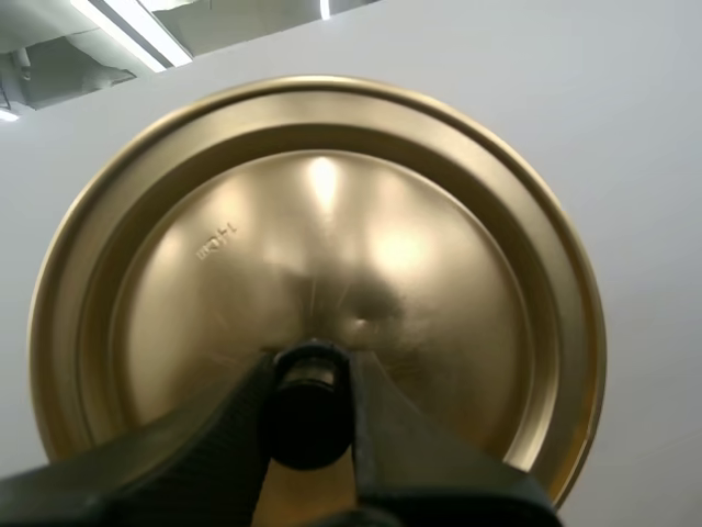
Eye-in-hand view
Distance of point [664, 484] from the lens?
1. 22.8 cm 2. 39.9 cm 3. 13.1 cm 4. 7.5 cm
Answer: 2.
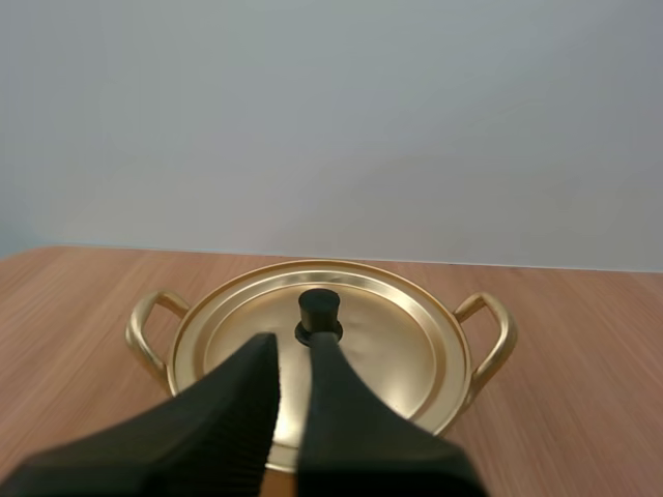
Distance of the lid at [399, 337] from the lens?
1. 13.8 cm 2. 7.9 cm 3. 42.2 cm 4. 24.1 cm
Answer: 4.
